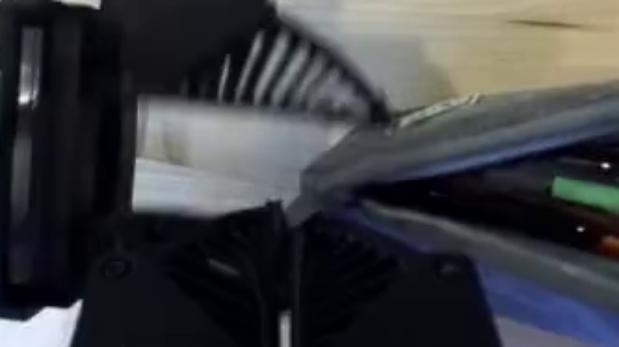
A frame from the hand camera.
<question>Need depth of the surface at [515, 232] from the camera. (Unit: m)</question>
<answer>0.262 metres.</answer>
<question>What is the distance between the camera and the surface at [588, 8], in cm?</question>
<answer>29.2 centimetres.</answer>
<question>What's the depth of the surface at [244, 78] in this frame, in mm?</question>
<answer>223 millimetres.</answer>
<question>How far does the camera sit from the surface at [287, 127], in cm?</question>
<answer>35.0 centimetres.</answer>
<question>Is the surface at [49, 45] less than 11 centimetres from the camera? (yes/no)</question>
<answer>No.</answer>
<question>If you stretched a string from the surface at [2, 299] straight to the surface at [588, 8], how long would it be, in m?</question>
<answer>0.254 metres.</answer>
